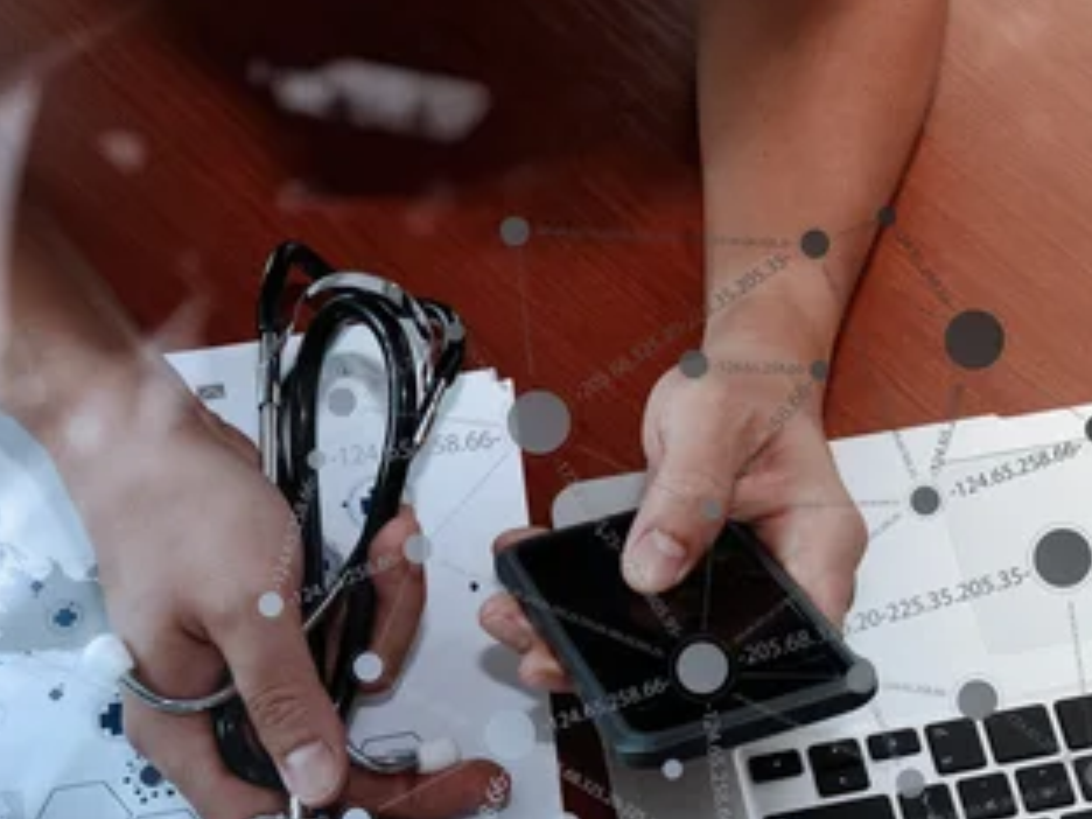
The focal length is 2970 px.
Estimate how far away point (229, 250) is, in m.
1.00
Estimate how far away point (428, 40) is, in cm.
104.7
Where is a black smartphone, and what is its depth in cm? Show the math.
Position in the image: (684, 642)
Edges: (498, 575), (873, 698)
Size in the image = sqrt((873 - 498)^2 + (698 - 575)^2) = 395 px
Physical size ≈ 12.4 cm
Distance = focal length * physical size / size in the image = 2970 * 12.4 / 395 = 93.2 cm
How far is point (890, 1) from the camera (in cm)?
108.2
